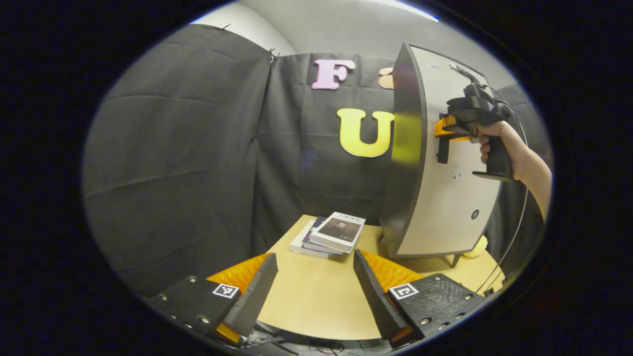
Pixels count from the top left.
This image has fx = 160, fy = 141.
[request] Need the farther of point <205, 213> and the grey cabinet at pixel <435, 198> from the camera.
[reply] Point <205, 213>.
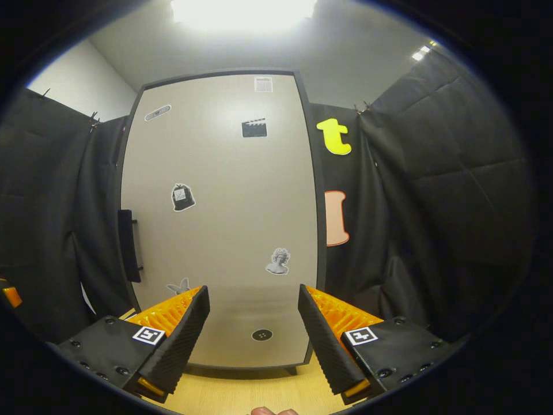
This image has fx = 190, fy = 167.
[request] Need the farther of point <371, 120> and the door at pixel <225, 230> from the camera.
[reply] Point <371, 120>.
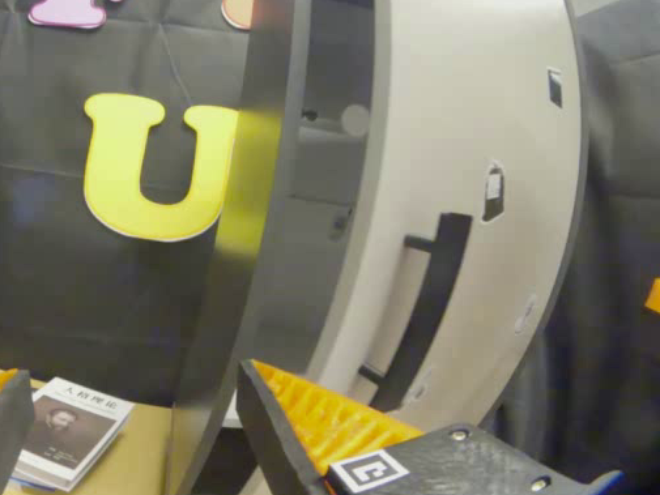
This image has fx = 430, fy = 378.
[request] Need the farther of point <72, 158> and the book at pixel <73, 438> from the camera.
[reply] Point <72, 158>.
